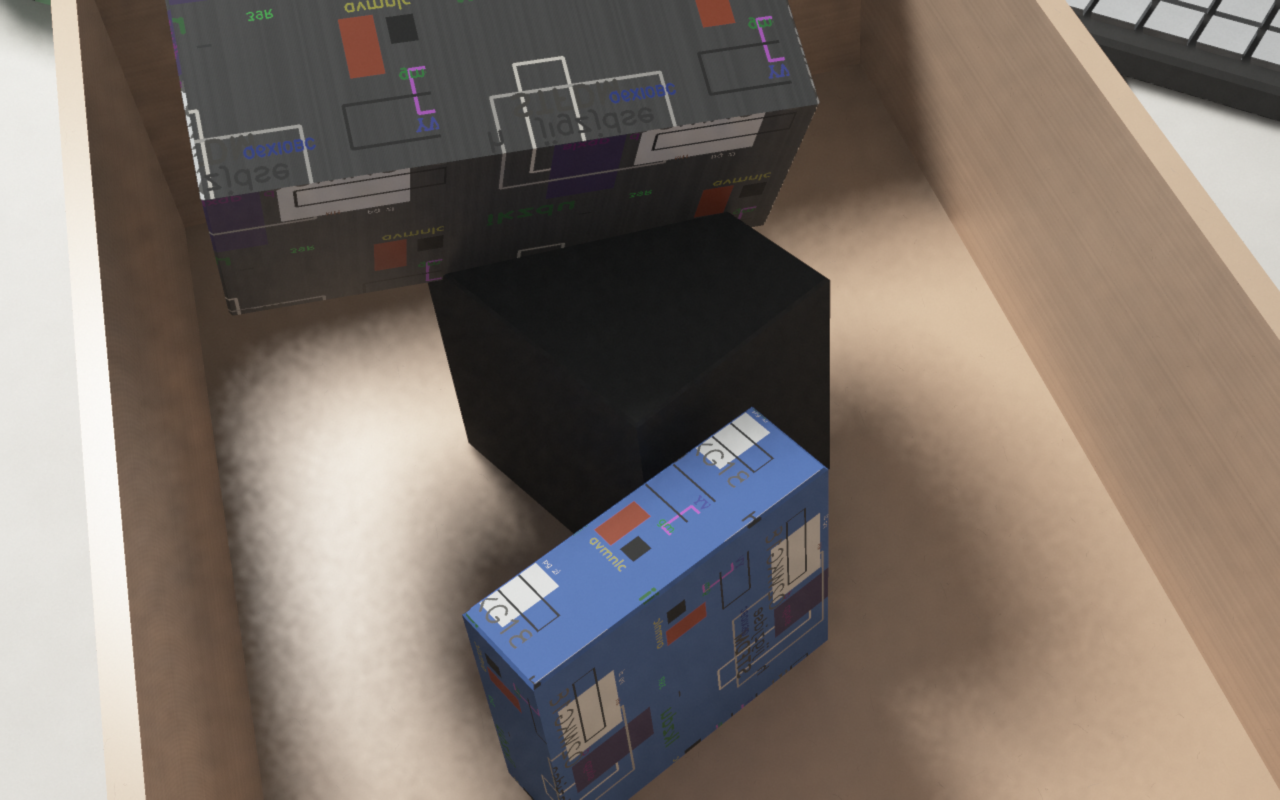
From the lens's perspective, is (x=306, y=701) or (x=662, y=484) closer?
(x=662, y=484)

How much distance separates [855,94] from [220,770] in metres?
0.335

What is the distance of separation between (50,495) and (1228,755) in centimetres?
34.6

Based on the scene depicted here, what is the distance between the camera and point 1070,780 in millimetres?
428

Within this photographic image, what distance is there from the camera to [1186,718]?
437 mm

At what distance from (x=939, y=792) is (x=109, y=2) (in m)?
0.335

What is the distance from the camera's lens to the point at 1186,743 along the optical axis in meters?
0.432

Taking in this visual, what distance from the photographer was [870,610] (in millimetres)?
466

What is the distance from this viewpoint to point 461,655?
1.533 feet

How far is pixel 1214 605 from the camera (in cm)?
43.2

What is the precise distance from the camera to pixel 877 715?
445mm

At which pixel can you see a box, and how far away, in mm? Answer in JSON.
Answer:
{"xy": [633, 356], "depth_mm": 425}

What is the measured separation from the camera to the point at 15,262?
0.589 metres

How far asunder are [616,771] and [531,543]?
0.089m

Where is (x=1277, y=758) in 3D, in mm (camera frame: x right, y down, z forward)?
(157, 88, 419)

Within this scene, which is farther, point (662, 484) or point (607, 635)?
point (662, 484)

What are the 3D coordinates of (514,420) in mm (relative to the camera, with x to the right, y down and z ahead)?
(-35, 6, 473)

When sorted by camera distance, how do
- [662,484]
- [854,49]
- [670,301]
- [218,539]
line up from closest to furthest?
[662,484]
[670,301]
[218,539]
[854,49]
